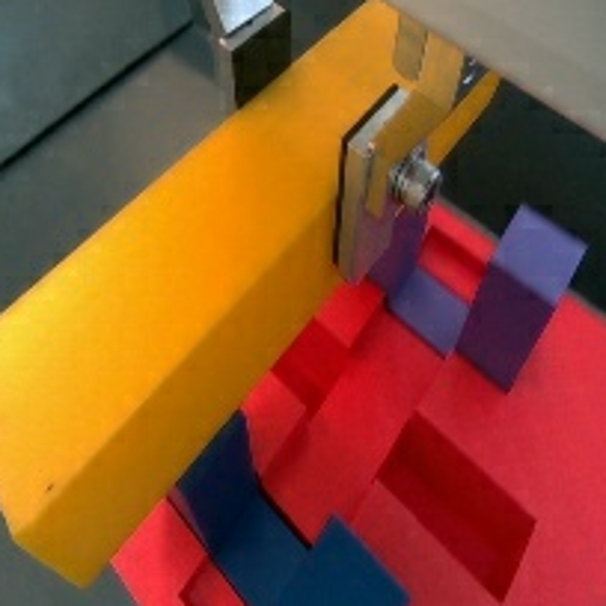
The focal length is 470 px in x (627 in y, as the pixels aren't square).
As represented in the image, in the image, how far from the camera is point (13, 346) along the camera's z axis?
0.093m

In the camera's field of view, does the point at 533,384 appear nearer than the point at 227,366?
No

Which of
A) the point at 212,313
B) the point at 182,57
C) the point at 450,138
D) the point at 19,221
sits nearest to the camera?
the point at 212,313

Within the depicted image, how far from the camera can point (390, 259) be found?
245 mm

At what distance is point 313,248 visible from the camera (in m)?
0.120

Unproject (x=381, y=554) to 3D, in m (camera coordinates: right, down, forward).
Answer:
(0.033, 0.080, 0.199)

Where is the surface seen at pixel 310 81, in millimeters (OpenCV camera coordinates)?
(2, -49, 137)

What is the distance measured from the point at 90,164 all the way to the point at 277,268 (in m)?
0.331

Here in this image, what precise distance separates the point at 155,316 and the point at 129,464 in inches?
0.95

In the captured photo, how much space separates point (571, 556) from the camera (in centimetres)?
19.9

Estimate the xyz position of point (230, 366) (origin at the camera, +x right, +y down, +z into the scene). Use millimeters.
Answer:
(-18, 12, 113)

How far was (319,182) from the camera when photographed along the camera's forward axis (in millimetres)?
119

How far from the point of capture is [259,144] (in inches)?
4.90

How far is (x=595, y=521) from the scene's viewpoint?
206mm

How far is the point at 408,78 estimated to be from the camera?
5.32 inches

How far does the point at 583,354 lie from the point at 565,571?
0.282 ft

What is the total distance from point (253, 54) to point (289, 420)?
136mm

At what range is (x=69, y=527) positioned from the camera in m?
0.089

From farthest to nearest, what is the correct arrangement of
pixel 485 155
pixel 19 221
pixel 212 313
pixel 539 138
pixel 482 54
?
pixel 19 221
pixel 485 155
pixel 539 138
pixel 212 313
pixel 482 54

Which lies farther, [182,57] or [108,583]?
[182,57]

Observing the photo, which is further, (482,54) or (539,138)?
(539,138)

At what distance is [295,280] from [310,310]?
0.017 metres

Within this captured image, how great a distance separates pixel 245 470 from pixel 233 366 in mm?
89
